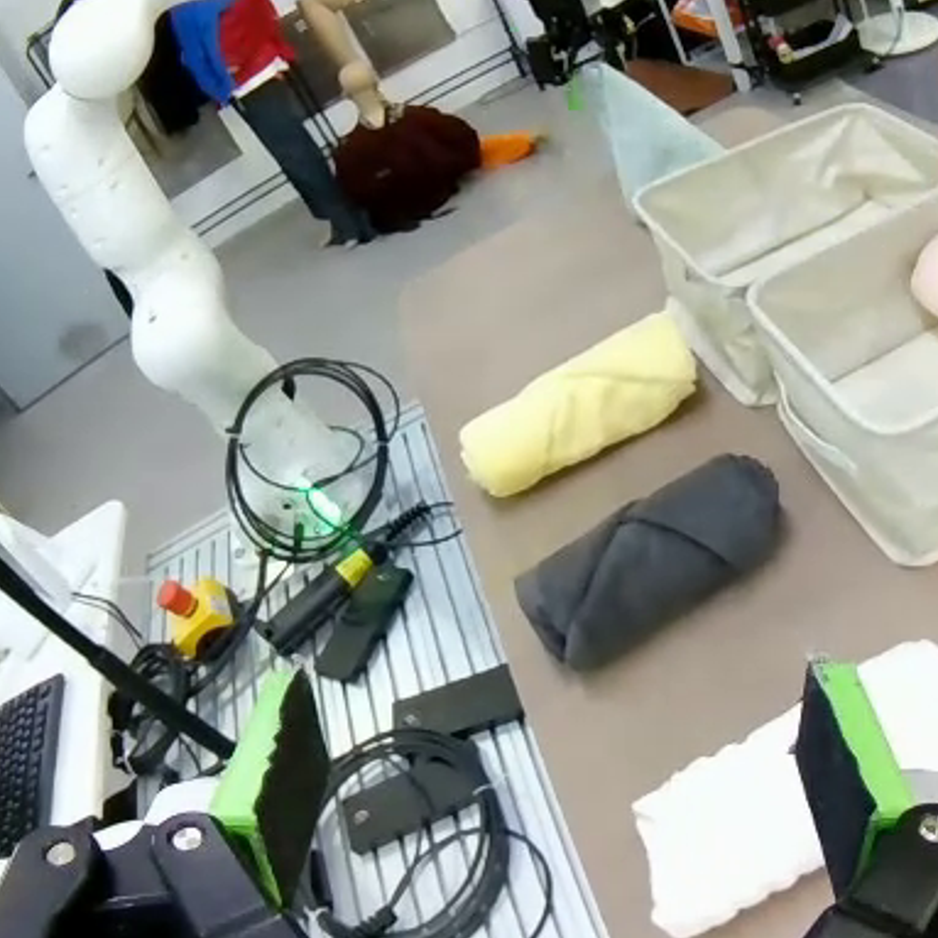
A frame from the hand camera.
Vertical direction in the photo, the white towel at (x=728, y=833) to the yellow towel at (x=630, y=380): up.
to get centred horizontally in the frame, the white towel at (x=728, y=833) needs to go left.
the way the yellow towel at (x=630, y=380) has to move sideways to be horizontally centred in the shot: left.
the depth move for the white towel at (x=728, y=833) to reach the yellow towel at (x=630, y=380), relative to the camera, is farther
